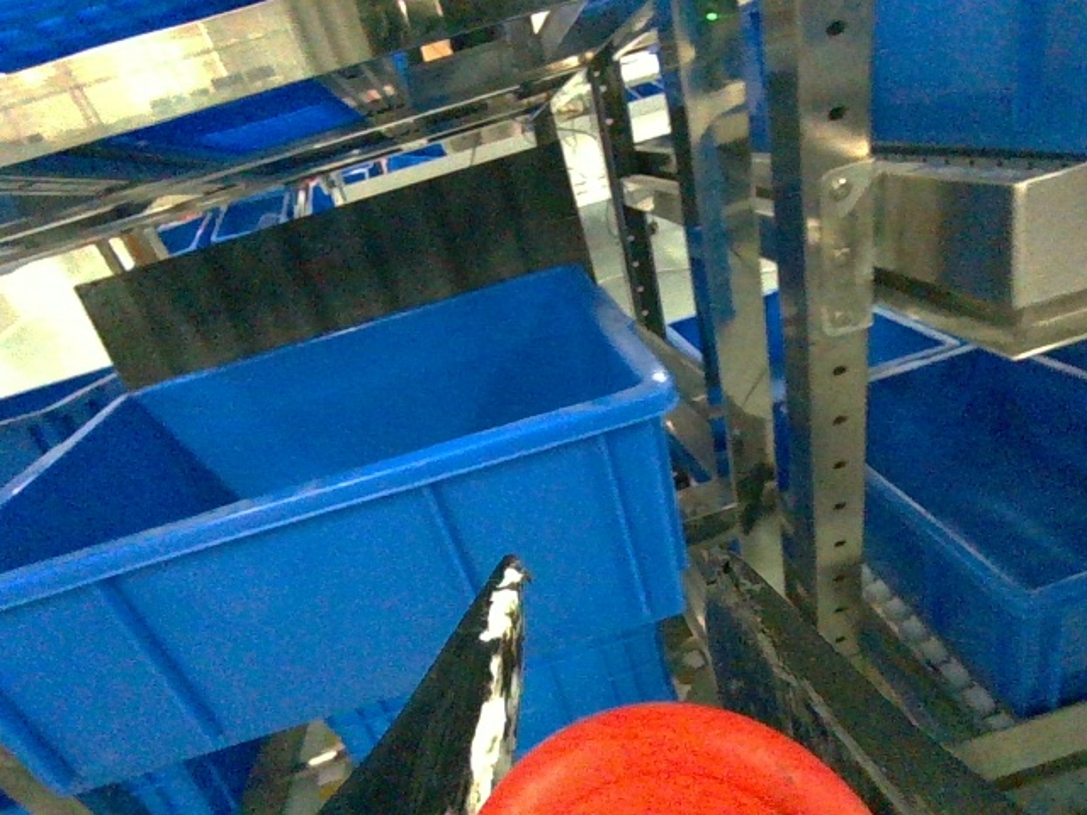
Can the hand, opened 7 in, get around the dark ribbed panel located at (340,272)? yes
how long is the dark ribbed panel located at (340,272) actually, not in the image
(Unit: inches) approximately 18.7 in
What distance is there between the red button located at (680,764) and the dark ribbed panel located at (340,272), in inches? approximately 26.1 in
